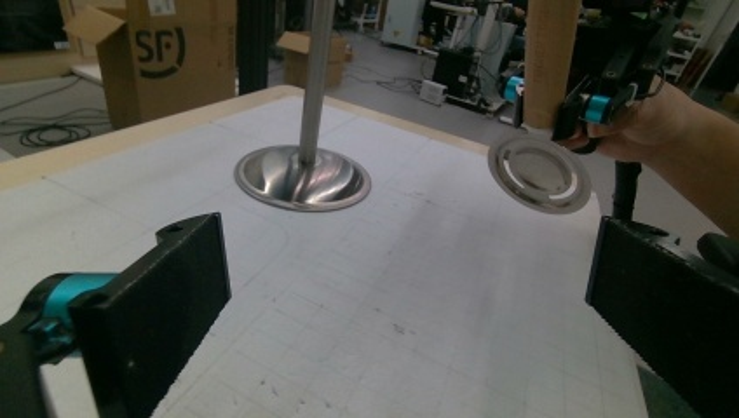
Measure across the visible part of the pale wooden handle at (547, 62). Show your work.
True span ≈ 2.1 cm
Opposite edges: (526, 59), (569, 66)
Apparent span = sqrt((569 - 526)^2 + (66 - 59)^2) = 44 px
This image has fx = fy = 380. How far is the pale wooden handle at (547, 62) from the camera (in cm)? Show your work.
Distance = focal length * true span / apparent span = 380 * 2.1 / 44 = 18.1 cm
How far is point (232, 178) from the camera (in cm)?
38.9
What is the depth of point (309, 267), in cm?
29.9
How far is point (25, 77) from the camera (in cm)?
207.2
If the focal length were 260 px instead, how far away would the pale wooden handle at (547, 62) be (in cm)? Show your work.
Distance = focal length * true span / apparent span = 260 * 2.1 / 44 = 12.4 cm
